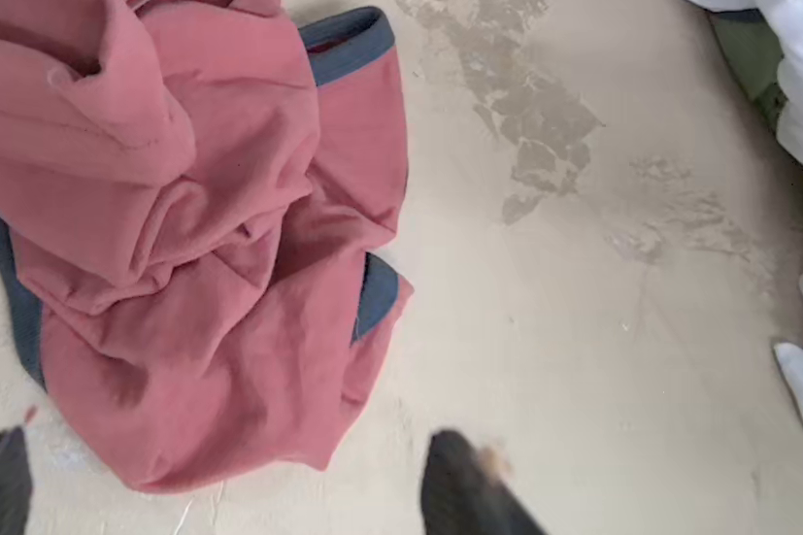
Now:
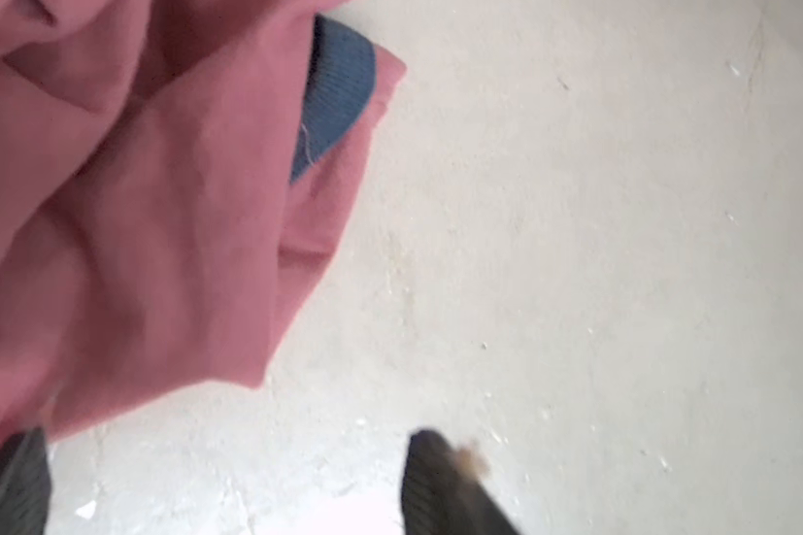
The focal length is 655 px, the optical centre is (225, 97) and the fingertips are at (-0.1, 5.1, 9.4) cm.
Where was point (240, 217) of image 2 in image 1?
[323, 358]
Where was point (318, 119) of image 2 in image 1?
[366, 311]
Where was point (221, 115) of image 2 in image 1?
[316, 298]
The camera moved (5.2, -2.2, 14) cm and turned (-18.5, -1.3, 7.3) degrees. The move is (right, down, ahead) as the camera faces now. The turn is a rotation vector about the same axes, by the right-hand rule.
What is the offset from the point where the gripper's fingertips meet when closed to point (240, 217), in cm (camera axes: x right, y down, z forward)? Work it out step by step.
Same point in image 1: (323, 358)
Lens distortion: small
Without the rotation = (323, 358) rotated by (18.5, 1.3, -7.3) degrees = (349, 121)
Shift in x = 349 - 240 = 109 px
Pixels from centre = 349 - 225 = 124 px
Depth = (focal length × move right - pixels from centre × move ahead) / shift = (655 × 5.2 - 124 × 14) / 109 = (3406 - 1736) / 109 = 1670 / 109 = 15.3 cm
Right of the camera ≈ 0.3 cm
Down from the camera ≈ 2.6 cm
From the fingertips = (right, down, depth) - fingertips = (0.3, 2.6, 15.3) - (-0.1, 5.1, 9.4) = (0.4, -2.5, 5.9) cm
Is that point where the fingertips would close? no
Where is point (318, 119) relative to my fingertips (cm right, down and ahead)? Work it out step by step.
Same point in image 1: (366, 311)
Lens distortion: small
Without the rotation = (366, 311) rotated by (18.5, 1.3, -7.3) degrees = (387, 74)
Shift in x = 387 - 318 = 69 px
Pixels from centre = 387 - 225 = 162 px
Depth = (focal length × move right - pixels from centre × move ahead) / shift = (655 × 5.2 - 162 × 14) / 69 = (3406 - 2268) / 69 = 1138 / 69 = 16.5 cm
Right of the camera = (x - centre x) × depth / focal length = (318 - 225) × 16.5 / 655 = 2.3 cm
Down from the camera = (y - centre y) × depth / focal length = (119 - 97) × 16.5 / 655 = 0.6 cm
From the fingertips = (right, down, depth) - fingertips = (2.3, 0.6, 16.5) - (-0.1, 5.1, 9.4) = (2.4, -4.5, 7.1) cm
Is that point where the fingertips would close? no
